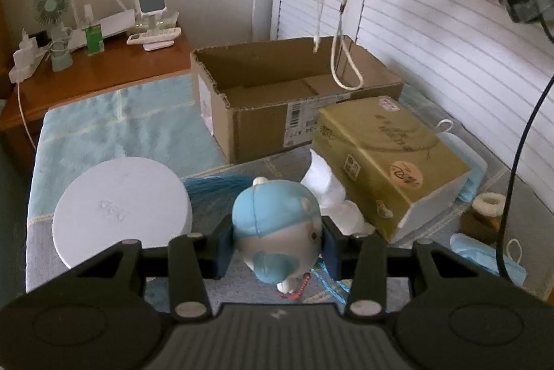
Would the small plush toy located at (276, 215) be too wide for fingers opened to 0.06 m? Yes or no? no
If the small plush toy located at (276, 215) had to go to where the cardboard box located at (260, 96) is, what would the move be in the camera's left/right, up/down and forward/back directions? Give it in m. left by 0.023 m; up by 0.098 m; forward by 0.264 m
